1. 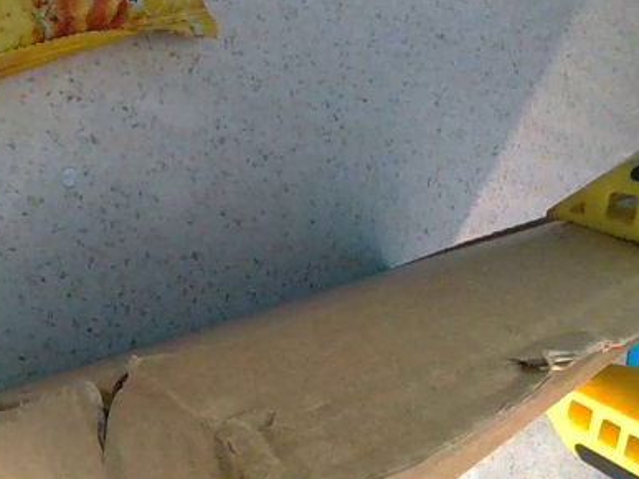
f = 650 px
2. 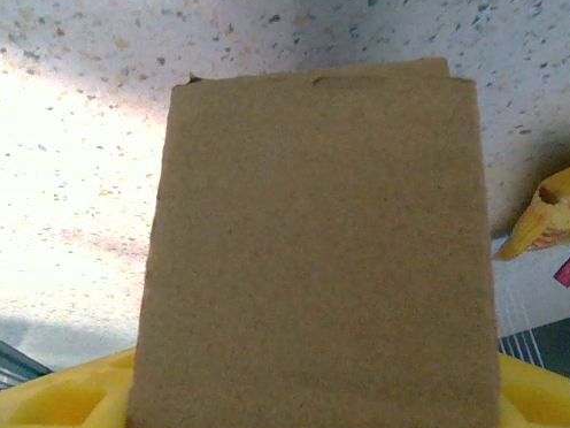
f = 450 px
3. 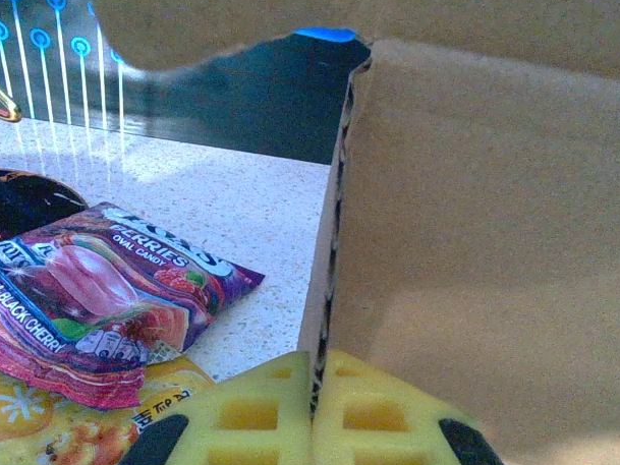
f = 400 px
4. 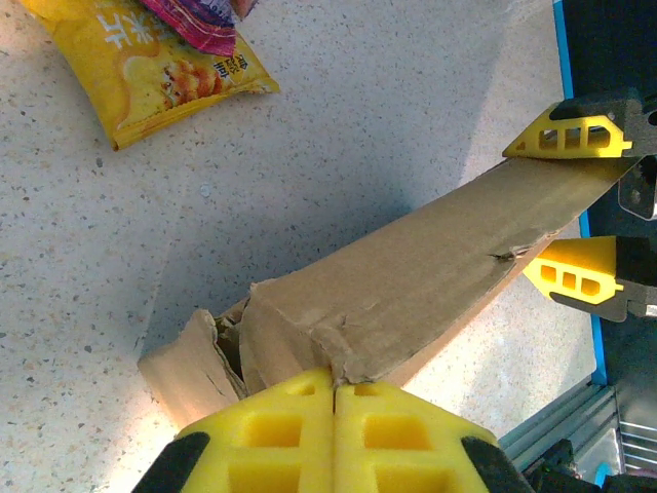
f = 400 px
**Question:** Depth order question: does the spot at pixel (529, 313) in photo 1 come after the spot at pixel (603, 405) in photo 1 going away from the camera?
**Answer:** no

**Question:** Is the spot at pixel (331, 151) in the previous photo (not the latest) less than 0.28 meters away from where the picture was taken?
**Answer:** no

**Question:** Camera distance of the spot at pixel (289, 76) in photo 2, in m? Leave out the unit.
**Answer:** 0.074

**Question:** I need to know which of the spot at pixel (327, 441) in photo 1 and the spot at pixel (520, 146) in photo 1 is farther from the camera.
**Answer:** spot at pixel (520, 146) in photo 1

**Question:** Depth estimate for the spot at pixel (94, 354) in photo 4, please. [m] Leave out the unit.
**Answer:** 0.220

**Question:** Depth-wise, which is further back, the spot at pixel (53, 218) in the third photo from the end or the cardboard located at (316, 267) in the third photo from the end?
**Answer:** spot at pixel (53, 218) in the third photo from the end

